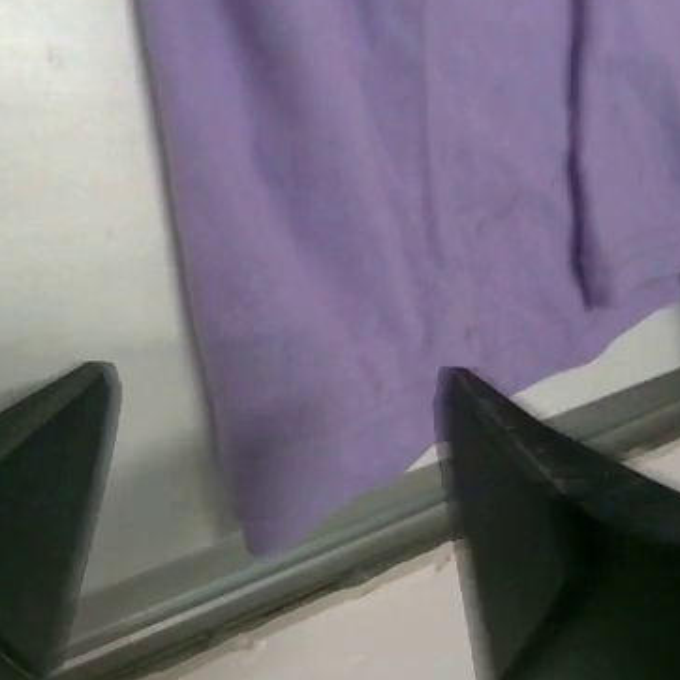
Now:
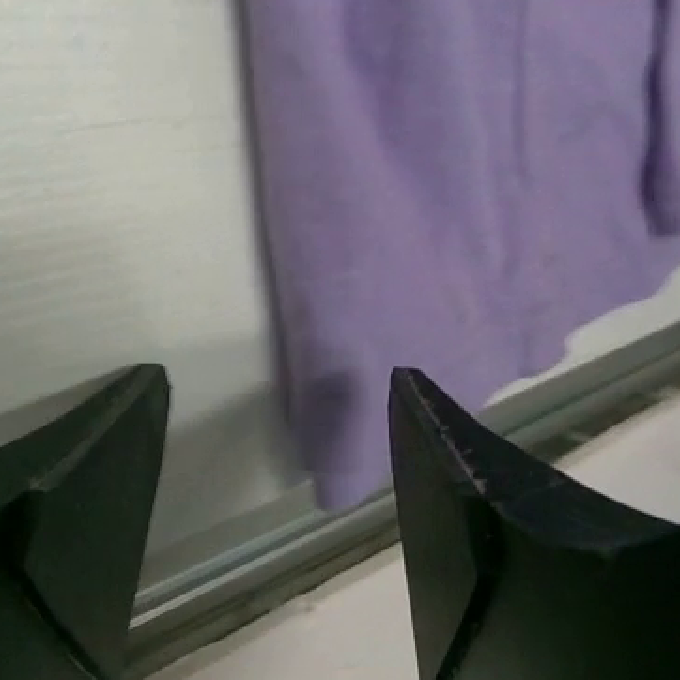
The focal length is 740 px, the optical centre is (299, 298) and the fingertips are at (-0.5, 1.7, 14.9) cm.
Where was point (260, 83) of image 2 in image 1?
[177, 201]
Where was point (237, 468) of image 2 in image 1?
[171, 519]
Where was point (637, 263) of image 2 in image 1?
[569, 334]
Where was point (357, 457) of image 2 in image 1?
[287, 504]
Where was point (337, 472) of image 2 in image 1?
[268, 519]
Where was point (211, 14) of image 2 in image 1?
[135, 149]
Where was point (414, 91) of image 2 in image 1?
[317, 195]
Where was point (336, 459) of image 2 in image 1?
[266, 508]
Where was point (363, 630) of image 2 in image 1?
[306, 669]
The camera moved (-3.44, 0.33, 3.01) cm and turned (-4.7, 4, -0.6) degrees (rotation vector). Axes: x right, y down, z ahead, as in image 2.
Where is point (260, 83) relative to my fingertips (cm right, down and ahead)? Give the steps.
In image 1: (177, 201)
Lens distortion: small
Corrected for the turn = (177, 201) rotated by (4.7, -4, 0.6) degrees = (122, 135)
Disparity in x = 122 - 260 = -138 px
Pixels from centre = 122 - 299 = -177 px
Depth = (focal length × move right - pixels from centre × move ahead) / disparity = (740 × (-3.44) - (-177) × 3.01) / (-138) = (-2545.6 - (-532.77)) / (-138) = -2012.83 / (-138) = 14.6 cm
Right of the camera = (x - centre x) × depth / focal length = (260 - 299) × 14.6 / 740 = -0.8 cm
Down from the camera = (y - centre y) × depth / focal length = (83 - 298) × 14.6 / 740 = -4.2 cm
Offset = (right, down, depth) - fingertips = (-0.8, -4.2, 14.6) - (-0.5, 1.7, 14.9) = (-0.3, -5.9, -0.3) cm
If I closed now, would that point be between the fingertips? no
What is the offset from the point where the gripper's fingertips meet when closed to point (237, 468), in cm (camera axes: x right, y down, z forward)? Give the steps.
In image 1: (171, 519)
Lens distortion: small
Corrected for the turn = (171, 519) rotated by (4.7, -4, 0.6) degrees = (118, 455)
Disparity in x = 118 - 237 = -119 px
Pixels from centre = 118 - 299 = -181 px
Depth = (focal length × move right - pixels from centre × move ahead) / disparity = (740 × (-3.44) - (-181) × 3.01) / (-119) = (-2545.6 - (-544.81)) / (-119) = -2000.79 / (-119) = 16.8 cm
Right of the camera = (x - centre x) × depth / focal length = (237 - 299) × 16.8 / 740 = -1.4 cm
Down from the camera = (y - centre y) × depth / focal length = (468 - 298) × 16.8 / 740 = 3.9 cm
Offset = (right, down, depth) - fingertips = (-1.4, 3.9, 16.8) - (-0.5, 1.7, 14.9) = (-0.9, 2.2, 1.9) cm
If I closed now, would that point be between the fingertips? no
